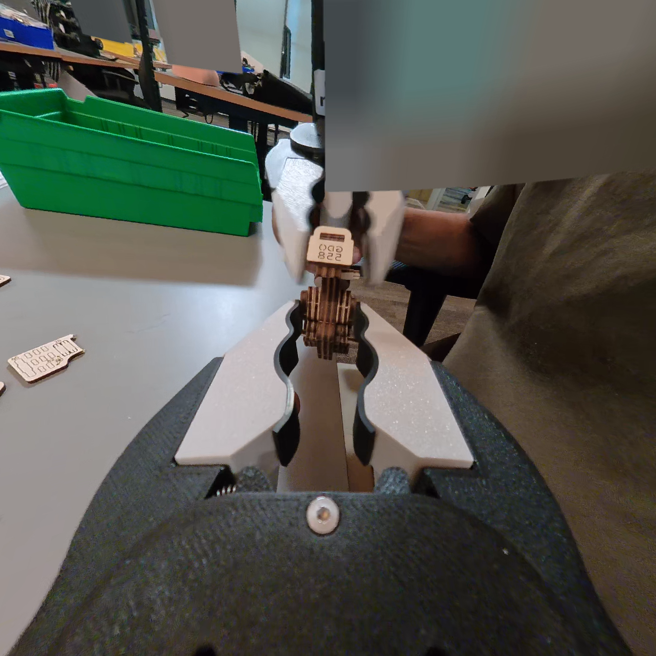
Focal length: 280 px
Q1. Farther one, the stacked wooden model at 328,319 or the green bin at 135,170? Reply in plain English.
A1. Of the stacked wooden model at 328,319 and the green bin at 135,170, the one with the larger depth is the green bin.

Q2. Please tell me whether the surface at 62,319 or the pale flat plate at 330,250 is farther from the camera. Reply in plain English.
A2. Of the two, the surface at 62,319 and the pale flat plate at 330,250, the farther is the surface at 62,319.

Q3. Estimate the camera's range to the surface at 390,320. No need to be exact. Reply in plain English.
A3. The surface at 390,320 appears at a camera distance of 161 cm.

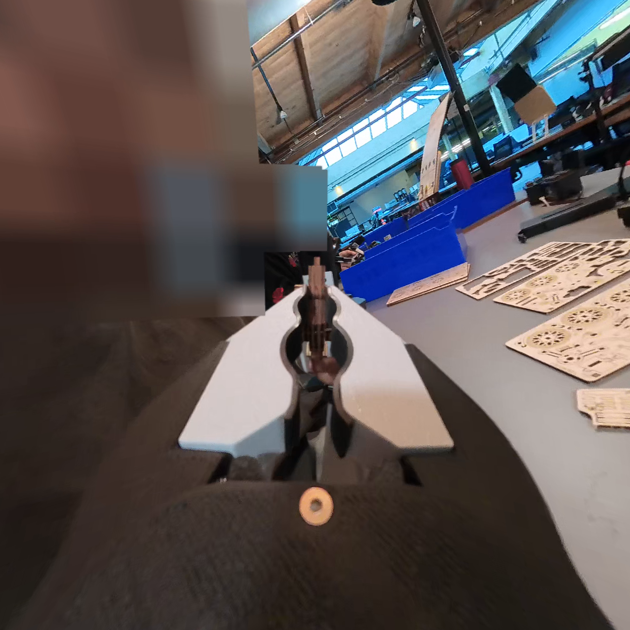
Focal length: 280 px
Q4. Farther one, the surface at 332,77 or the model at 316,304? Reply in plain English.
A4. Of the surface at 332,77 and the model at 316,304, the one with the larger depth is the surface at 332,77.

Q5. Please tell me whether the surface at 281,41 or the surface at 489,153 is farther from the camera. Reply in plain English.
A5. Of the two, the surface at 281,41 and the surface at 489,153, the farther is the surface at 489,153.

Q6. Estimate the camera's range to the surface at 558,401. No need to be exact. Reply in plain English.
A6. The surface at 558,401 appears at a camera distance of 20 cm.

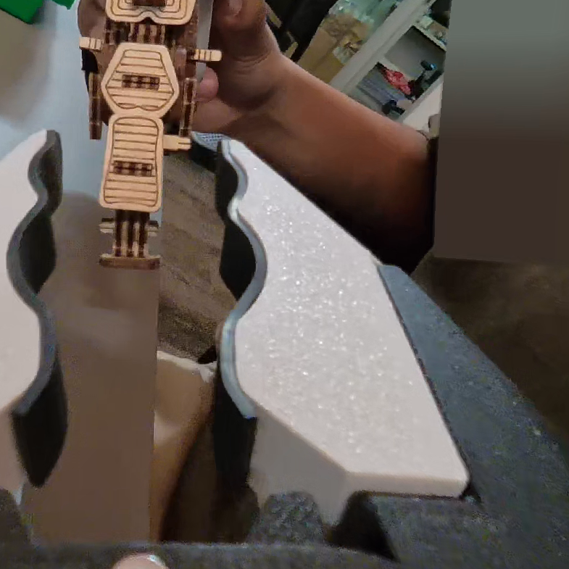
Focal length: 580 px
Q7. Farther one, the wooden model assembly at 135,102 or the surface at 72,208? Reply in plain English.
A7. Of the wooden model assembly at 135,102 and the surface at 72,208, the one with the larger depth is the surface at 72,208.

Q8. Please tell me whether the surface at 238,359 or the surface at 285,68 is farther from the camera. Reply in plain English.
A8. Of the two, the surface at 238,359 and the surface at 285,68, the farther is the surface at 285,68.

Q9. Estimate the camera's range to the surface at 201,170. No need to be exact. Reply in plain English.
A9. The surface at 201,170 appears at a camera distance of 215 cm.

